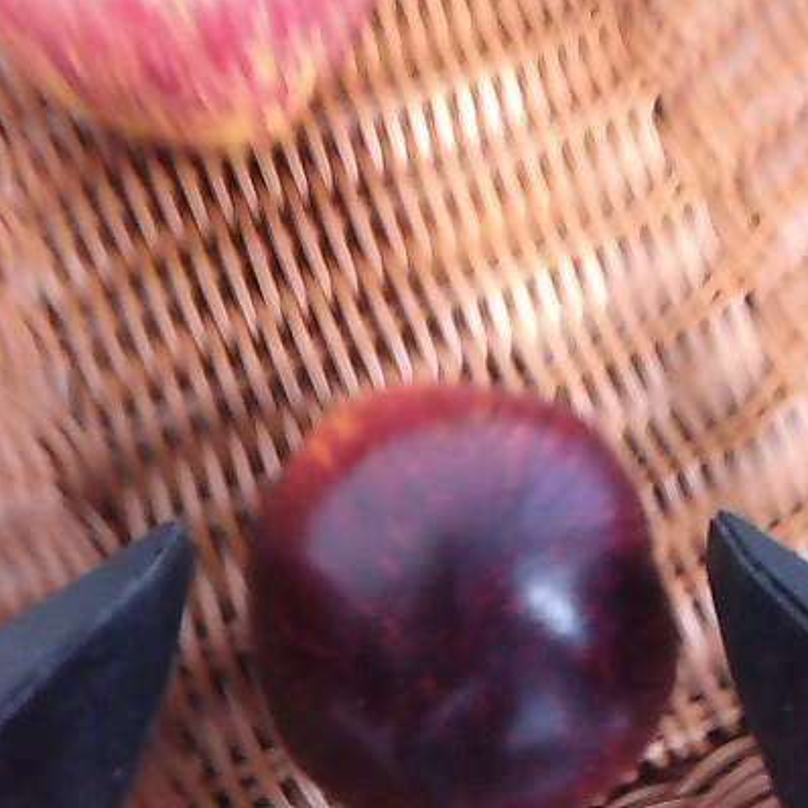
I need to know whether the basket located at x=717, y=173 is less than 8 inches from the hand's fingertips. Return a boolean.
true
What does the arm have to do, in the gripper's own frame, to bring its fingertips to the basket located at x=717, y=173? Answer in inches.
right: 2.0 inches; up: 1.3 inches; forward: 3.1 inches
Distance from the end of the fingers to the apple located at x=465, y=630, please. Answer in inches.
about 0.6 inches
